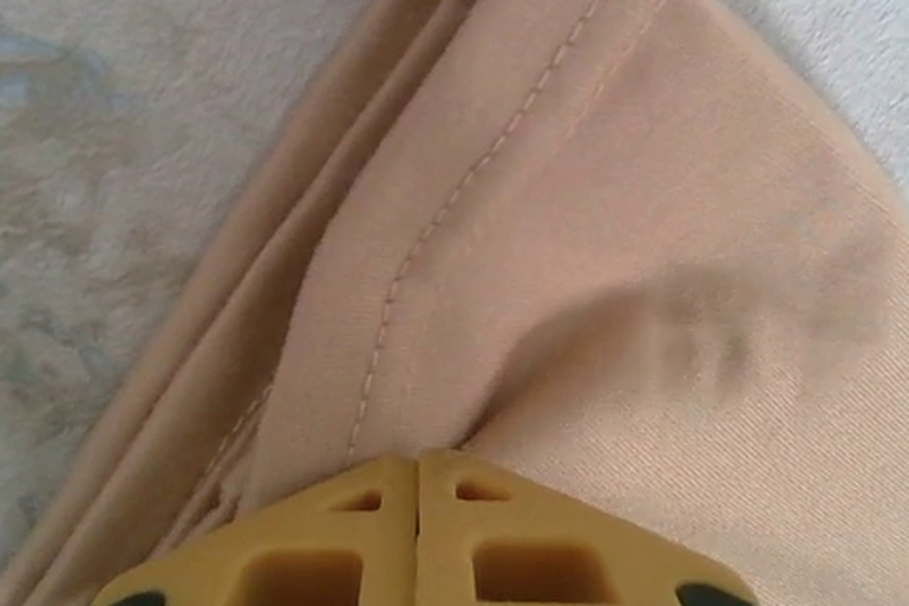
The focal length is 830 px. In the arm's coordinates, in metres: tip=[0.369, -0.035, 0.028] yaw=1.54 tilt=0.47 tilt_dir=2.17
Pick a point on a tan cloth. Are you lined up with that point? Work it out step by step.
Tan cloth: pixel (558, 232)
Going straight down, the gripper lands at: (382, 448)
Offset right in the picture ≈ 0.021 m
Offset up in the picture ≈ 0.027 m
Picture right, in the arm's axes = (cos(yaw), sin(yaw)) = (cos(1.54), sin(1.54)) = (0.031, 1.000)
Picture up, in the arm's axes = (-sin(yaw), cos(yaw)) = (-1.000, 0.031)
Move = offset right × picture right + offset up × picture up = 0.021 × (0.031, 1.000) + 0.027 × (-1.000, 0.031) = (-0.026, 0.022) m
Goal = tip + move = (0.369, -0.035) + (-0.026, 0.022) = (0.343, -0.013) m
Length of the move = √((-0.026)² + 0.022²) = 0.034 m
Lined up (within 0.02 m)? 0.034 ≥ 0.02, so no
